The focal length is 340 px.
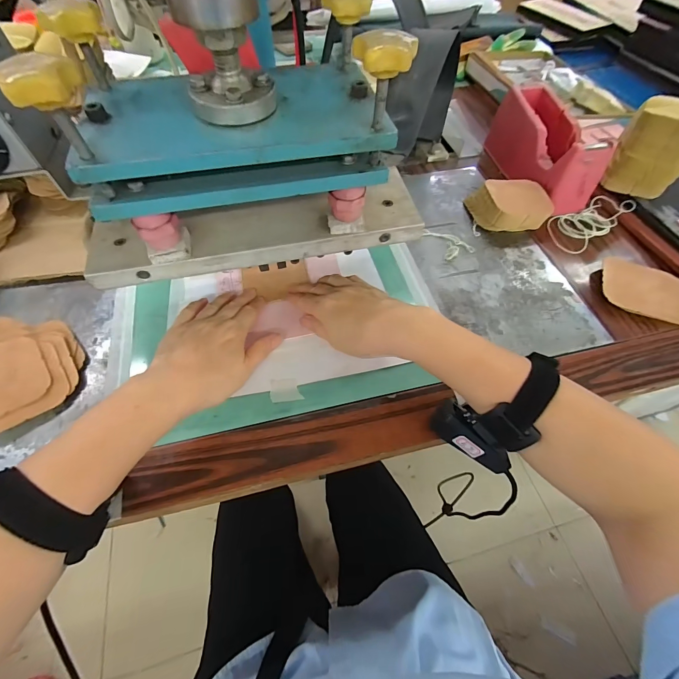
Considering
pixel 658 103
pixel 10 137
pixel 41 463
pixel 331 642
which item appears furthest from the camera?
pixel 658 103

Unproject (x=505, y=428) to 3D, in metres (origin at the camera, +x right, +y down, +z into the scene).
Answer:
(0.124, 0.066, 0.253)

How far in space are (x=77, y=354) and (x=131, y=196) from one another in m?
0.204

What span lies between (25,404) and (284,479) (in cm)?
25.4

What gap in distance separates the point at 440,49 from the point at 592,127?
13.34 inches

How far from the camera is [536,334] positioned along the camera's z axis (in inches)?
14.92

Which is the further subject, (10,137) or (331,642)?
(331,642)

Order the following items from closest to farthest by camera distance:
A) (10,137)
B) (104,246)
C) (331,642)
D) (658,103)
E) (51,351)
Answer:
(10,137)
(104,246)
(51,351)
(331,642)
(658,103)

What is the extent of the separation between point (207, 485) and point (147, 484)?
0.165ft

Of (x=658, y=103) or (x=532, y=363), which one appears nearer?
(x=532, y=363)

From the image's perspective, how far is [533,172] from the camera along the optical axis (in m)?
0.487

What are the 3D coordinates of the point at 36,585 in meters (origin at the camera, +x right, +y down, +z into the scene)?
(-0.175, 0.142, 0.196)

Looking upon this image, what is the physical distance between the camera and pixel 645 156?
44.5cm

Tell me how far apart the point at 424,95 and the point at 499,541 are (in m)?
1.055

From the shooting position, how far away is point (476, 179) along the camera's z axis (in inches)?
21.14

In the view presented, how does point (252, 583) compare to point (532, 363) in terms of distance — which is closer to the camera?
point (532, 363)

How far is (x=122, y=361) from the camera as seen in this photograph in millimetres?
360

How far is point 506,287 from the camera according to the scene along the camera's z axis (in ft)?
1.379

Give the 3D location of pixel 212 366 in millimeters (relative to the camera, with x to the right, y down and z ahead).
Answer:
(-109, 23, 290)

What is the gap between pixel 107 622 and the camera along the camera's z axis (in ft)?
2.701

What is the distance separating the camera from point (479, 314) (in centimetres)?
39.8

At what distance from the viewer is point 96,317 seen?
0.390 metres

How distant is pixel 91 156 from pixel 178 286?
206 mm
